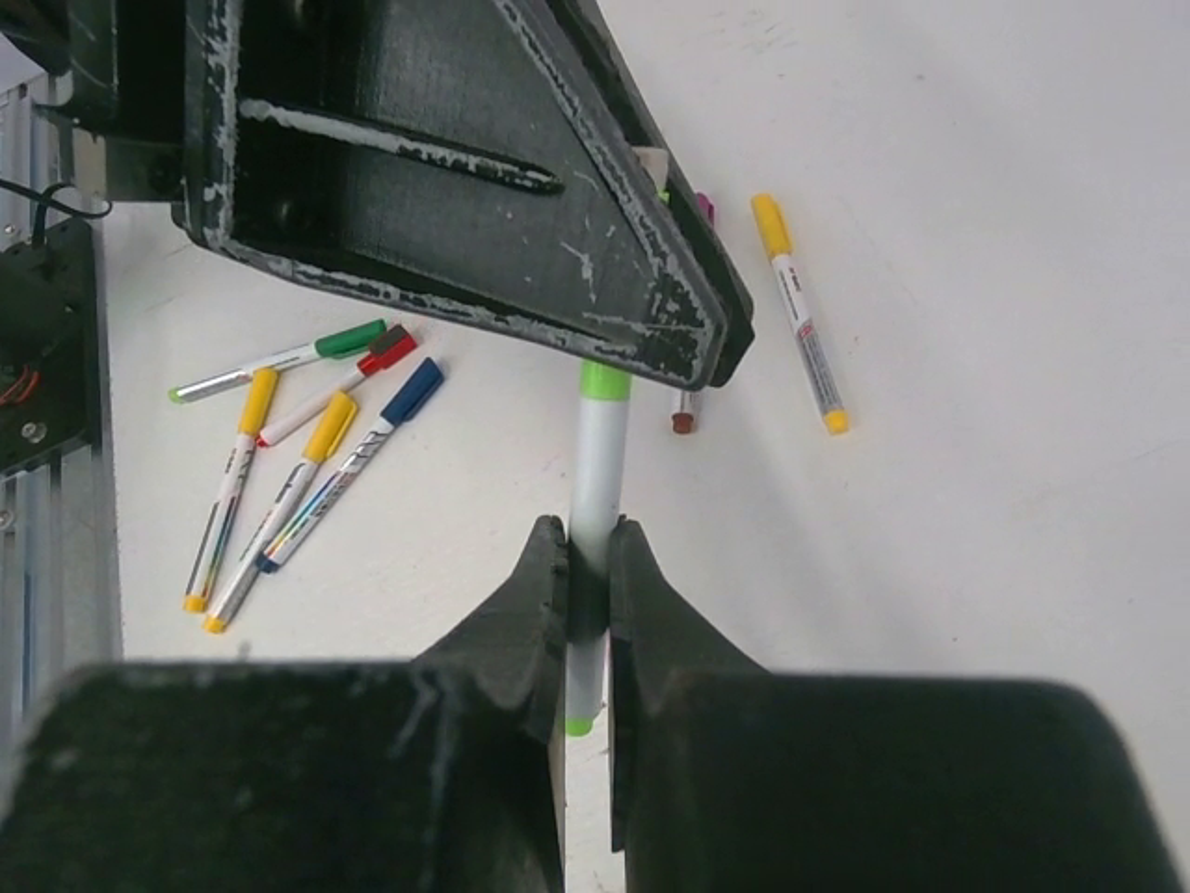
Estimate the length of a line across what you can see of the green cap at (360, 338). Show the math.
True size ≈ 4.2 cm
Endpoints: (318, 352), (385, 331)
Apparent size = √((385 - 318)² + (352 - 331)²) = 70 px
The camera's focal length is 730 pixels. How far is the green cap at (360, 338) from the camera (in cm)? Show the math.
Depth = focal length × true size / apparent size = 730 × 4.2 / 70 = 43.8 cm
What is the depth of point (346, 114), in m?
0.113
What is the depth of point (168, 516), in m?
0.405
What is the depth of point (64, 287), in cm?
48.6
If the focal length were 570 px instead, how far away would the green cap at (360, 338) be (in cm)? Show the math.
Depth = focal length × true size / apparent size = 570 × 4.2 / 70 = 34.2 cm
